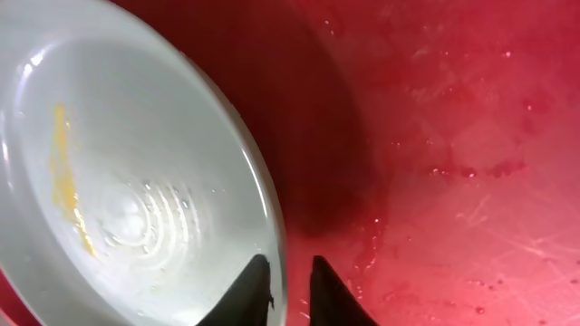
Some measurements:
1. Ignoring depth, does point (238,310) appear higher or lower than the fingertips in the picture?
Point (238,310) is lower in the picture.
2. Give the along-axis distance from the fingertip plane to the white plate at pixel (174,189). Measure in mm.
The white plate at pixel (174,189): 38 mm.
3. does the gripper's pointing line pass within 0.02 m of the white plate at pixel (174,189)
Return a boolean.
False
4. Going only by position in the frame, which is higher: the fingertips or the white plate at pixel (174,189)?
In the frame, the white plate at pixel (174,189) appears higher than the fingertips.
